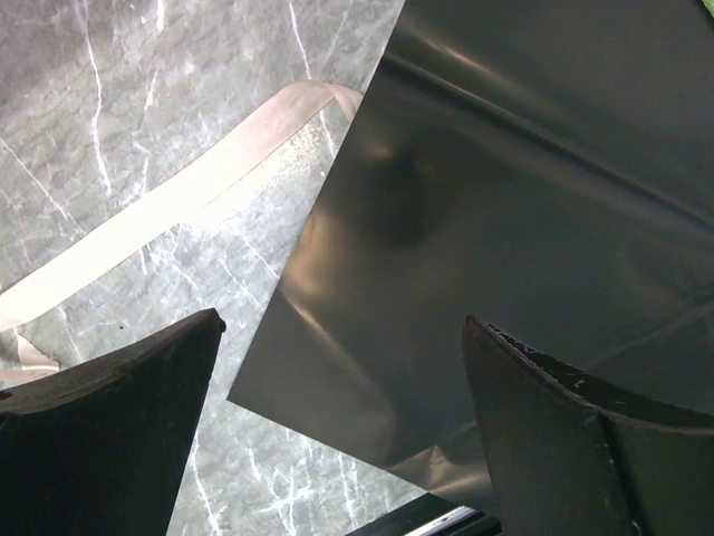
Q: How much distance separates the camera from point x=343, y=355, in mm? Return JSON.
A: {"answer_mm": 305}
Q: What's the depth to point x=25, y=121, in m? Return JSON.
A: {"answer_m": 0.266}
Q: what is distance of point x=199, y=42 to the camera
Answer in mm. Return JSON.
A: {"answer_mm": 258}
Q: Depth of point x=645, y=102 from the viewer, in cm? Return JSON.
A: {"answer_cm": 26.9}
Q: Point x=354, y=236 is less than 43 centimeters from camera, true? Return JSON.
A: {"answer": true}
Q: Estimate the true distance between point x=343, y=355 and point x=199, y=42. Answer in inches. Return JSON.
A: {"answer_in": 8.6}
